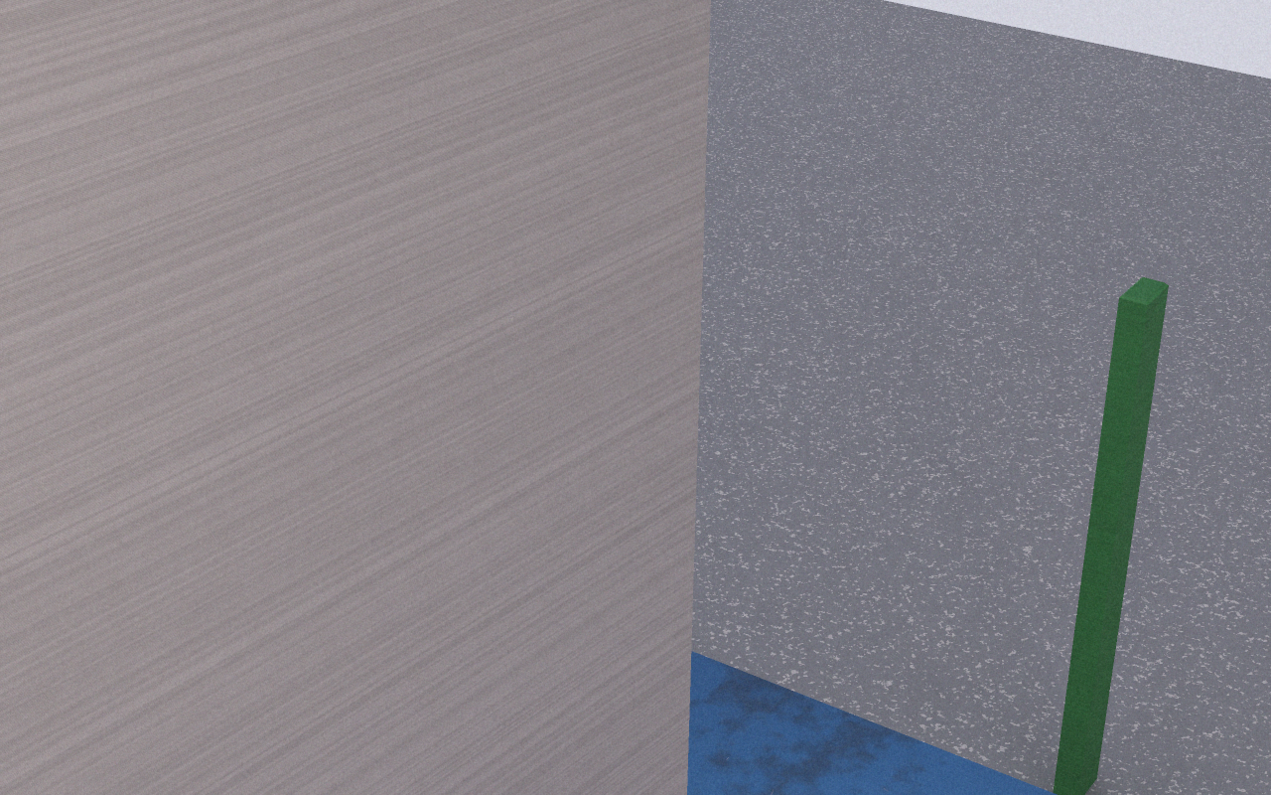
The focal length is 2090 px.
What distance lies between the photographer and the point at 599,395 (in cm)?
50.7

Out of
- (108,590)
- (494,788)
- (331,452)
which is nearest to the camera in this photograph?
(108,590)

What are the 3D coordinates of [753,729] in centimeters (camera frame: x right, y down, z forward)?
(6.5, 18.3, 115.7)

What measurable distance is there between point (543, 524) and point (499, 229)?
0.083 m

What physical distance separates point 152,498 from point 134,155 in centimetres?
6.9

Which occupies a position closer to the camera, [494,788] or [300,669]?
[300,669]

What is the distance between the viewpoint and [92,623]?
40.0 centimetres

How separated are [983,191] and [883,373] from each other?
33.29 inches

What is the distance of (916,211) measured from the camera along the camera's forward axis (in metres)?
4.110

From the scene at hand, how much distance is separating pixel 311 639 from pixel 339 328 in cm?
7.1

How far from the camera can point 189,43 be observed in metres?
0.374

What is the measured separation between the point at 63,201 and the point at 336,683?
0.143 metres

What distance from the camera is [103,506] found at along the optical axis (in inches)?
15.47

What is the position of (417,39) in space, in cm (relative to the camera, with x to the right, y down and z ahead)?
(-4.4, -7.2, 41.9)

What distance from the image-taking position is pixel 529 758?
0.533 metres

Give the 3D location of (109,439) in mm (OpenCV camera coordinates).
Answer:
(-98, 8, 389)

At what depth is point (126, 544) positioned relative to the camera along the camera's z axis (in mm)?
400

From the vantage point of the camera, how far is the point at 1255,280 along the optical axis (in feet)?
12.606

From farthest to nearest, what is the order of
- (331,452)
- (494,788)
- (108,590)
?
(494,788) > (331,452) > (108,590)

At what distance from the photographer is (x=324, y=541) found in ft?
1.459

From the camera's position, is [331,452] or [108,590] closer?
[108,590]

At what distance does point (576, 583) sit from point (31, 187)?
206 millimetres

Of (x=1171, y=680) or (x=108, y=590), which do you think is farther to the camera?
(x=1171, y=680)
